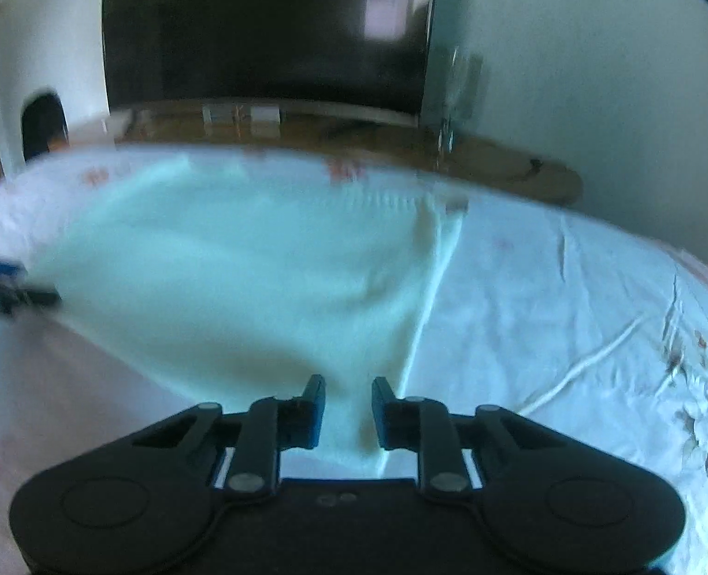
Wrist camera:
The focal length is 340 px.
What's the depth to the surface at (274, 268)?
The camera sees the surface at (274, 268) at a depth of 260 mm.
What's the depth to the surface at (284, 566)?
The camera sees the surface at (284, 566) at a depth of 36 mm.
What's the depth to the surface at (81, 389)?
The camera sees the surface at (81, 389) at a depth of 153 mm.
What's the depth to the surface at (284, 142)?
The camera sees the surface at (284, 142) at a depth of 832 mm.
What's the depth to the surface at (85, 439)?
The camera sees the surface at (85, 439) at a depth of 131 mm.
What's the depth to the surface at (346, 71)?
The camera sees the surface at (346, 71) at a depth of 754 mm.
